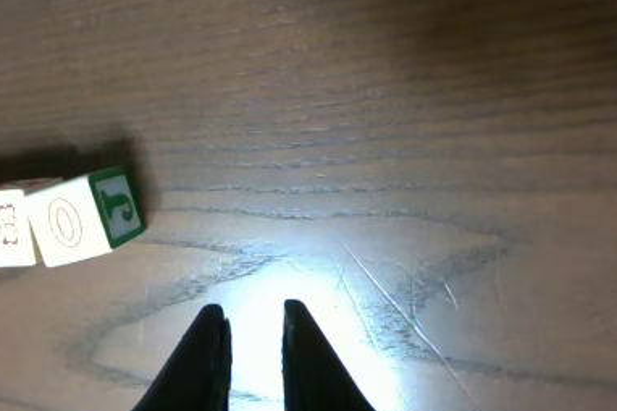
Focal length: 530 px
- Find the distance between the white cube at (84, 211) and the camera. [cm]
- Approximately 19.3 cm
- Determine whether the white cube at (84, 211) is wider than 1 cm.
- Yes
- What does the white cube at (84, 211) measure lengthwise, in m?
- Approximately 0.041 m
